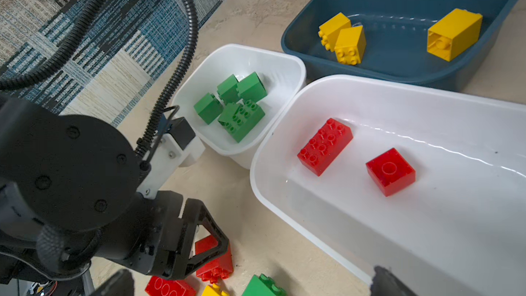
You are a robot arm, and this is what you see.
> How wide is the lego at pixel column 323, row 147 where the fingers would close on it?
3.7 centimeters
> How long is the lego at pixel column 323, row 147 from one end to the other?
6.6 centimeters
